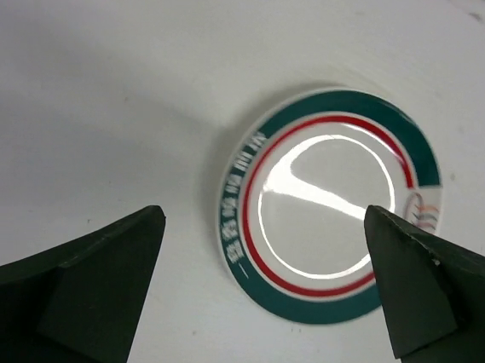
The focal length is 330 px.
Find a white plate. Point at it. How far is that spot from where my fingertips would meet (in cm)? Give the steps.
Where the fingertips would meet: at (261, 213), depth ≈ 14.9 cm
White plate: at (334, 152), depth ≈ 27.2 cm
Ahead = object depth − fingertip depth = 27.2 − 14.9 = 12.3 cm
Right of the fingertips ≈ 5.4 cm
Down from the fingertips ≈ -3.6 cm
Total distance = √(ahead² + right² + down²) = √(12.3² + 5.4² + (-3.6)²) = 13.9 cm
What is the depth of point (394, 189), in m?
0.29
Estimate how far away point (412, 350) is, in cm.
9.9
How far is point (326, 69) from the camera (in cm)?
27.4
